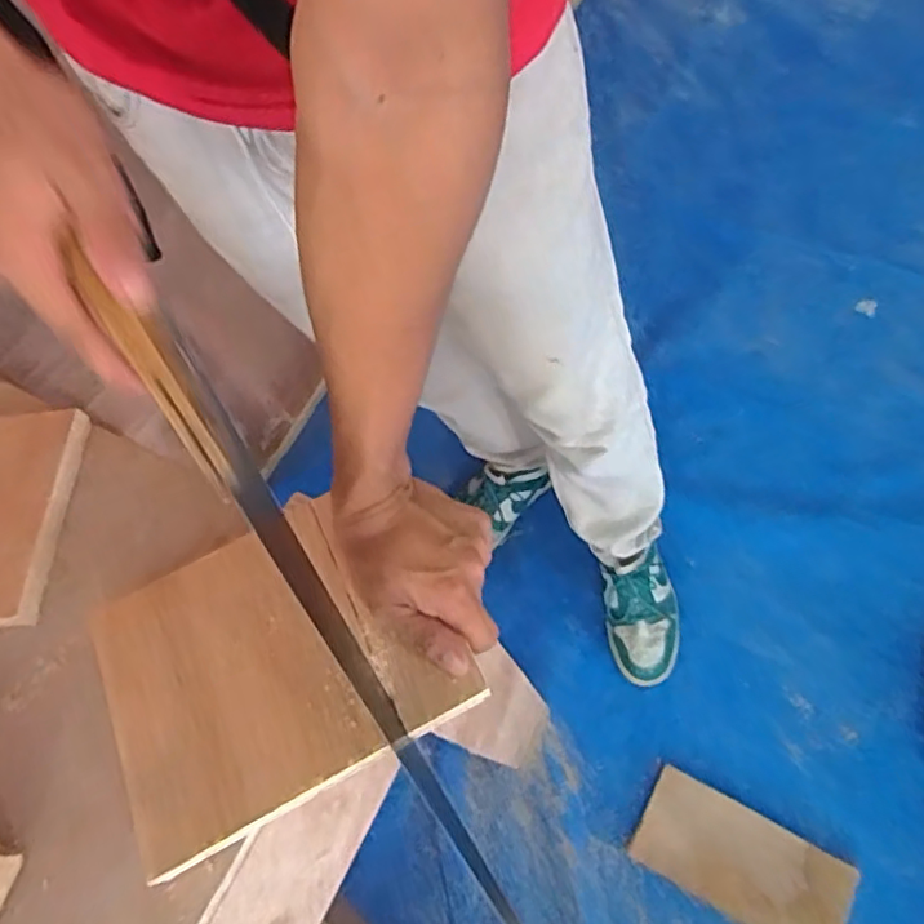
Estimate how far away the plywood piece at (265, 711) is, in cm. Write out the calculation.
Endpoints: (142, 866), (481, 672)
True span: about 24.2 cm
Span in the image = sqrt((481 - 142)^2 + (866 - 672)^2) = 391 px
Focal length: about 740 px
Depth = focal length * true span / span in the image = 740 * 24.2 / 391 = 45.8 cm
